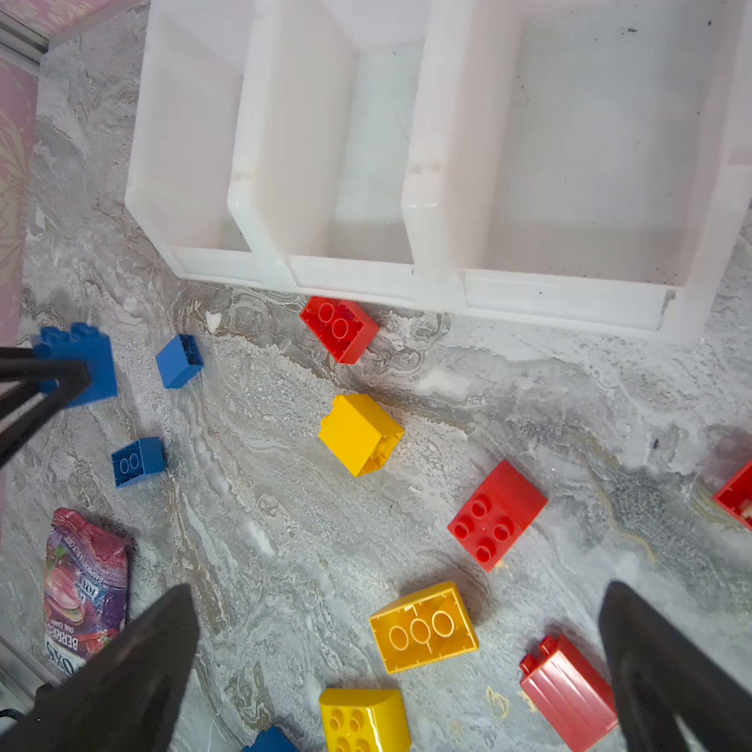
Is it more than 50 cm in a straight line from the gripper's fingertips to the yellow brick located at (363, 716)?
No
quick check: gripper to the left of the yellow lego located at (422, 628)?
Yes
